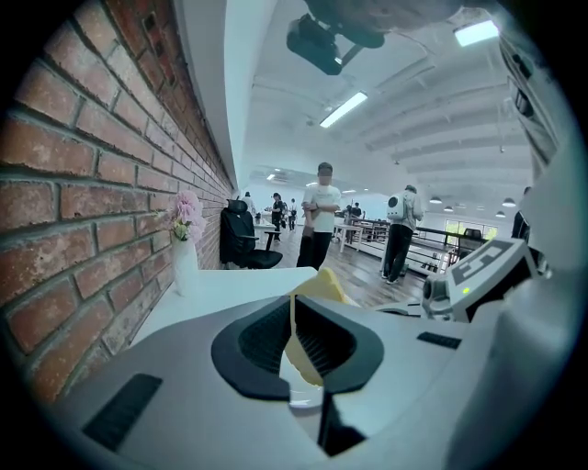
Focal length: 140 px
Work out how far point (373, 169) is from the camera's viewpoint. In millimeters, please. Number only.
3753
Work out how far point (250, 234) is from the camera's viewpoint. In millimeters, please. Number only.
1663
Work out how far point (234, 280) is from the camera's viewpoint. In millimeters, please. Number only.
476
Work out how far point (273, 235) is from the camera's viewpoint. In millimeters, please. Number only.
1821
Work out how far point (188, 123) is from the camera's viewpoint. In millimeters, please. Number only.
354
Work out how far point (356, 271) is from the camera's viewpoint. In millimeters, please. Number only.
2468
